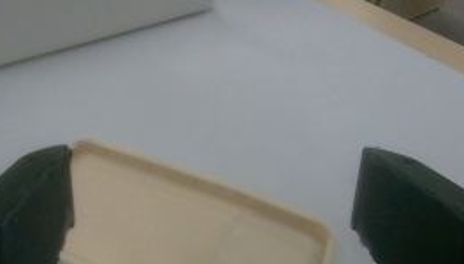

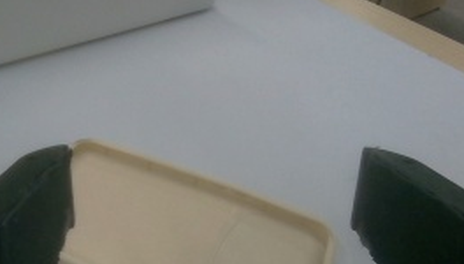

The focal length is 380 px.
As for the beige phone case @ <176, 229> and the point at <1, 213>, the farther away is the beige phone case @ <176, 229>.
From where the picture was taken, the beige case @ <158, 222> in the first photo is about 21 cm away.
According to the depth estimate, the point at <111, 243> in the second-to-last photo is 20 cm from the camera.
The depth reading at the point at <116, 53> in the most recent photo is 33 cm.
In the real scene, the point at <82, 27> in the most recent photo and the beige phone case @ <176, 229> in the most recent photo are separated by 21 cm, point to point.
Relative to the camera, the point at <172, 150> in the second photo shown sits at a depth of 26 cm.
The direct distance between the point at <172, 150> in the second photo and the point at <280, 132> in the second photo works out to 8 cm.
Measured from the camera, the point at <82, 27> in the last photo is 32 cm away.
